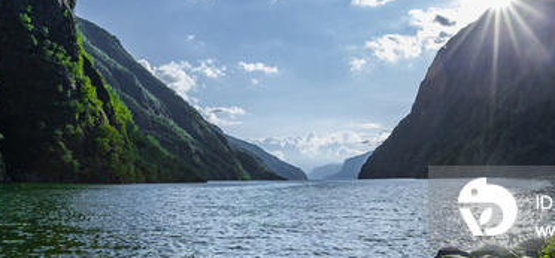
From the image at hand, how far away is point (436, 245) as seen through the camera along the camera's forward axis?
3750cm

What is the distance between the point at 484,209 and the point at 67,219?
52.4 metres

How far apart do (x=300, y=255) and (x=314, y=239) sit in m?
8.31

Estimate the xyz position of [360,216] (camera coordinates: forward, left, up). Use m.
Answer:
(61.55, -8.33, -9.12)

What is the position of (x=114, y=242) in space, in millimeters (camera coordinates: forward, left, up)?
(34001, 10133, -7003)

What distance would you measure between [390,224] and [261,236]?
15.7 metres

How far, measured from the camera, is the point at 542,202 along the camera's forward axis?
267 ft

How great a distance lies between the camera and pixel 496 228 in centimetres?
5284

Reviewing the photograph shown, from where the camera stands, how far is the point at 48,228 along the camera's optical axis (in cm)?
3853

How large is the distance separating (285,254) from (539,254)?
548 inches

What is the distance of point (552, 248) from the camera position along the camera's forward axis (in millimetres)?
21875

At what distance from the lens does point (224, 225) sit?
4855 centimetres

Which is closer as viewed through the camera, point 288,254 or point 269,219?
point 288,254

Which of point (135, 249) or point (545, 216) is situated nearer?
point (135, 249)

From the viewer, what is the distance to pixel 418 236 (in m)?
42.9

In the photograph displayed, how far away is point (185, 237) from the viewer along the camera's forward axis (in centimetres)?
3851

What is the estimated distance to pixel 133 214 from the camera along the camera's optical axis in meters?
57.0

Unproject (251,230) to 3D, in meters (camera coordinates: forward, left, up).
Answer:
(45.62, 2.26, -8.06)

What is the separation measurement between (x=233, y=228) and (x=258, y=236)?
5.34m

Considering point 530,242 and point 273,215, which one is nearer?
point 530,242

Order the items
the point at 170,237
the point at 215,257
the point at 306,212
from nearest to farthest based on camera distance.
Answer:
the point at 215,257 → the point at 170,237 → the point at 306,212

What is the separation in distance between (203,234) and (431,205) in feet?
158

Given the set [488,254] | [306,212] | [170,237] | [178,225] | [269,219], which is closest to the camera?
[488,254]
